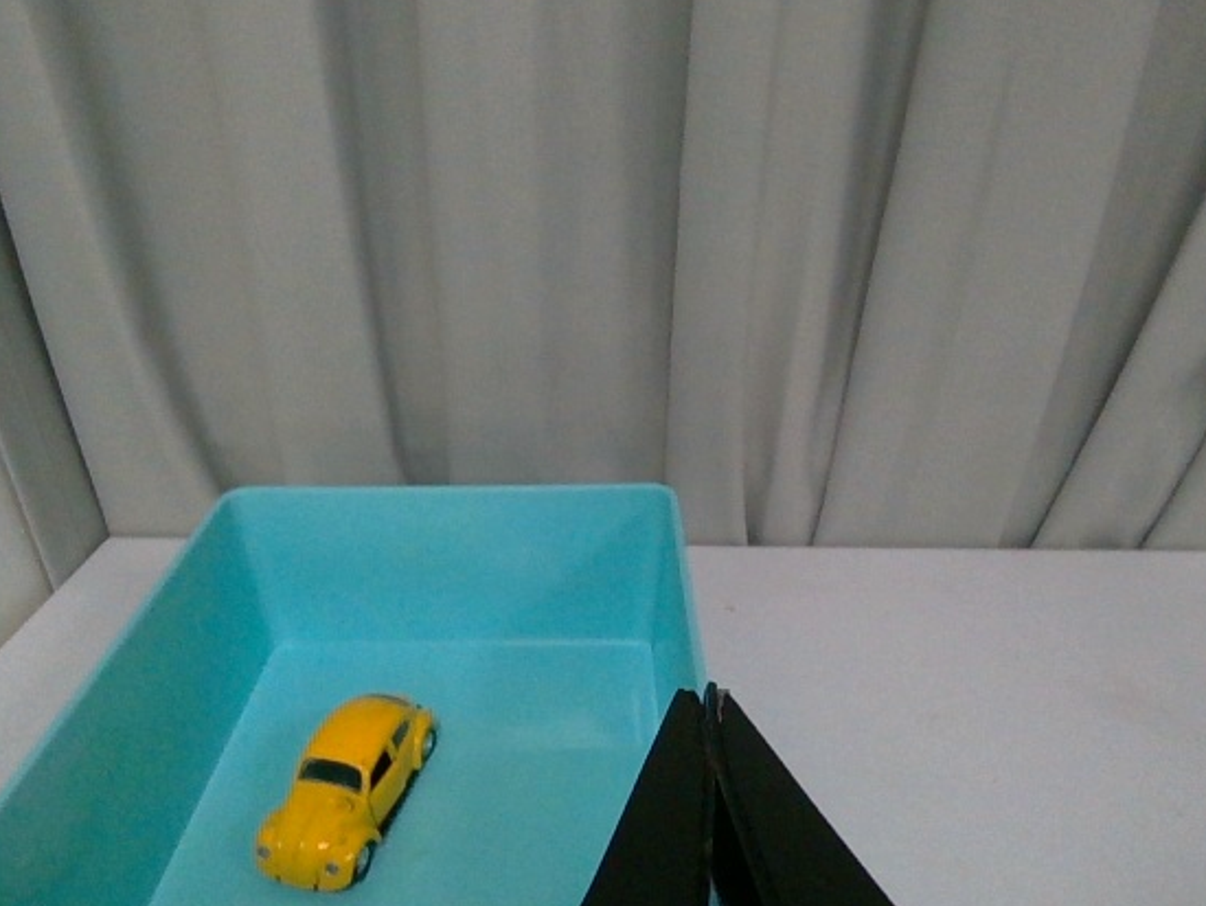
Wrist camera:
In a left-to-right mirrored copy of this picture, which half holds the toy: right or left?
right

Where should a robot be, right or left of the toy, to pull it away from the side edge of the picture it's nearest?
right

